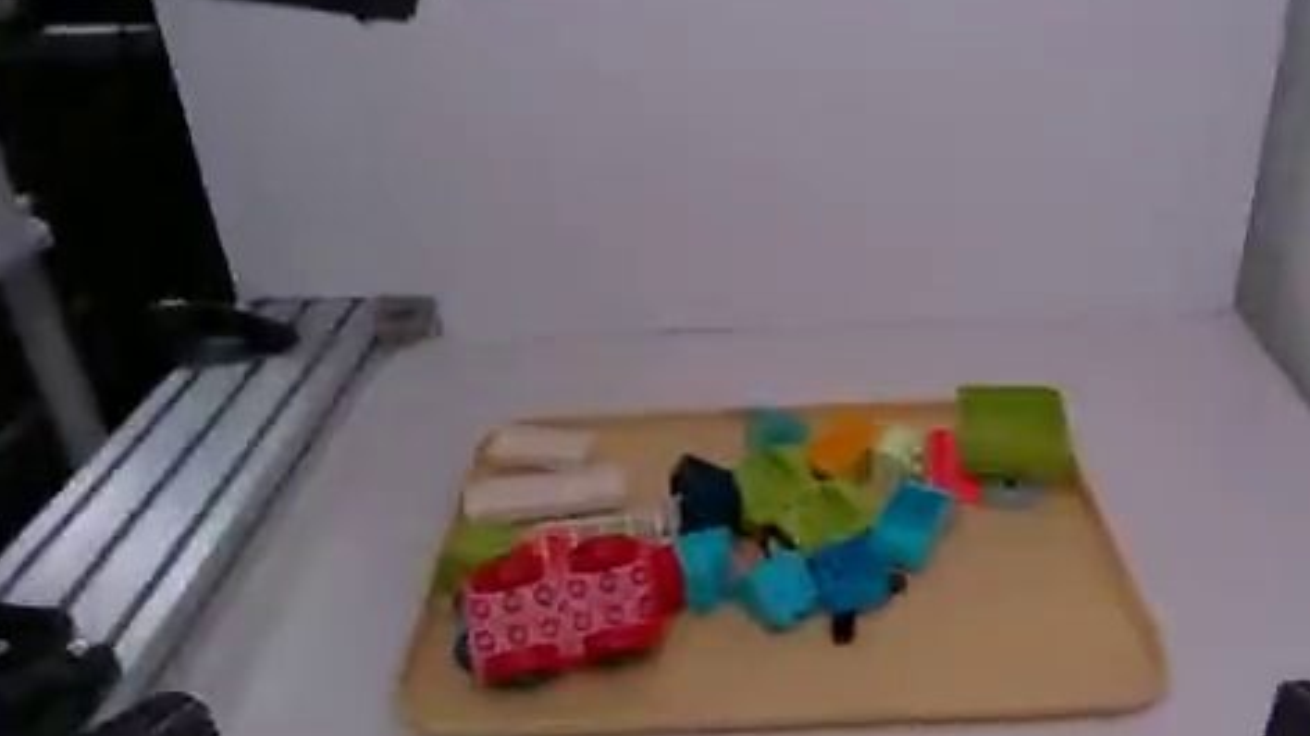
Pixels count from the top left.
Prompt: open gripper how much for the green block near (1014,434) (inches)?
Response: 2.5

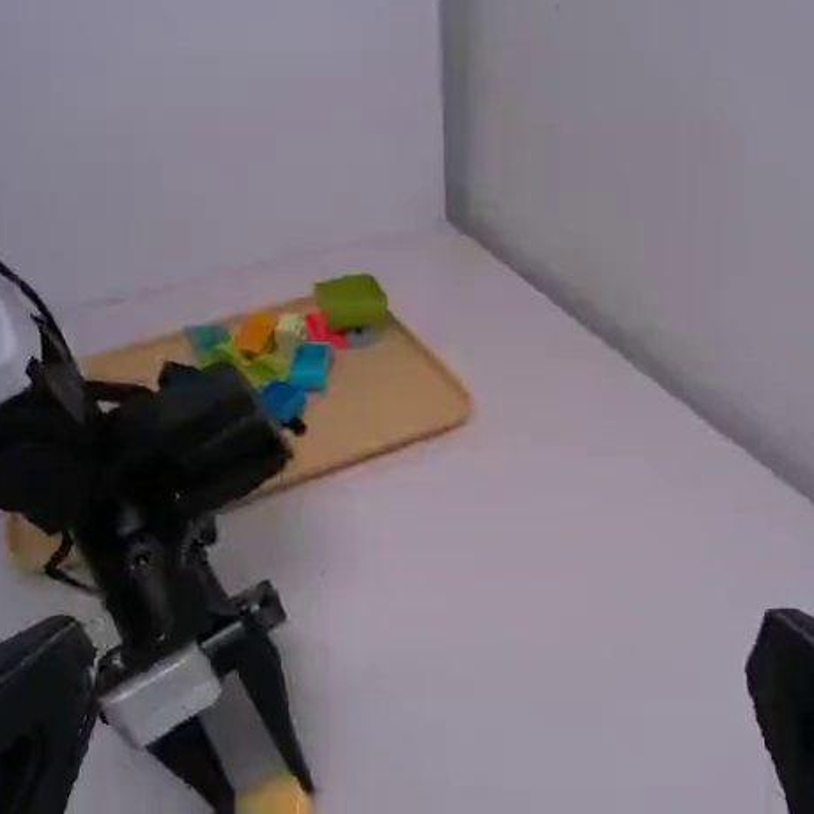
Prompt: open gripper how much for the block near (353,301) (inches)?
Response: 2.6

